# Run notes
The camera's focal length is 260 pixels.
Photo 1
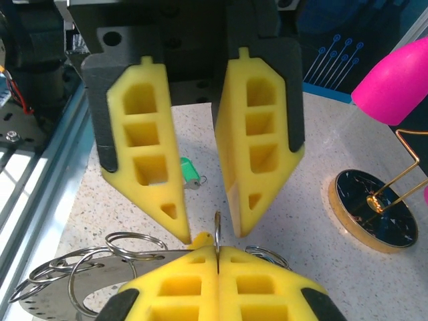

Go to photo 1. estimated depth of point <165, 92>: 8.8 centimeters.
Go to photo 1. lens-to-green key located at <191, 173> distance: 38.2 centimeters.
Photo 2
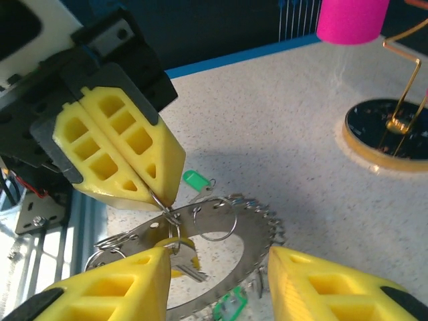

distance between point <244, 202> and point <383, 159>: 32.1 centimeters.
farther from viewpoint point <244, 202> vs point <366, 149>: Point <366, 149>.
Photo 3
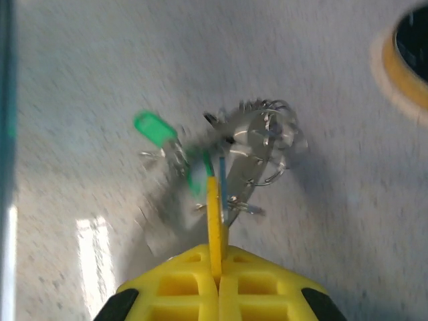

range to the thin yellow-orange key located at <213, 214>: 6.9 centimeters.
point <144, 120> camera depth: 26.1 centimeters.
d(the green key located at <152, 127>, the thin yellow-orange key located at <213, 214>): 20.3 centimeters.
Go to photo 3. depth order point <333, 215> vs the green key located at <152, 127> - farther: The green key located at <152, 127>.
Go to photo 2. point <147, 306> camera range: 6.8 centimeters.
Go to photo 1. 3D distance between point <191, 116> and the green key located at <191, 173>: 13.9 centimeters.
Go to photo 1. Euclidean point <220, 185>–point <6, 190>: 26.1 centimeters.
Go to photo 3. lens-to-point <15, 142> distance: 25.9 centimeters.
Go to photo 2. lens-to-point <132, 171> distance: 11.8 centimeters.
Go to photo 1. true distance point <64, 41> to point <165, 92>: 31.0 centimeters.
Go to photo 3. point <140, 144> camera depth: 25.1 centimeters.
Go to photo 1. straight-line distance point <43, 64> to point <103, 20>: 29.1 centimeters.
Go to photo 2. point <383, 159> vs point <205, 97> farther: Point <205, 97>.
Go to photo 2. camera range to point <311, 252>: 30.2 centimeters.
